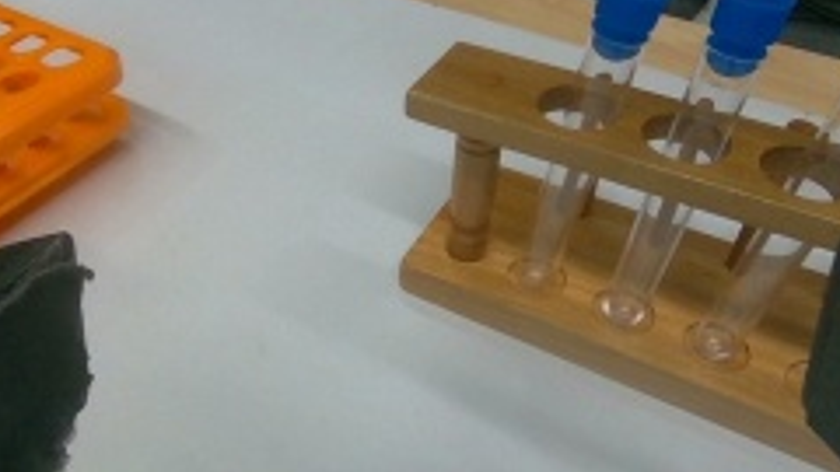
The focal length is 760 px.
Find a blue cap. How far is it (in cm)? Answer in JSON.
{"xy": [631, 1], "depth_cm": 17.7}
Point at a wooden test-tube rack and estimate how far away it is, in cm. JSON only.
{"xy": [488, 92], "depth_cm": 21.7}
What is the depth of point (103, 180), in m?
0.33
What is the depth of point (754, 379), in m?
0.23
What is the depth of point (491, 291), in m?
0.26
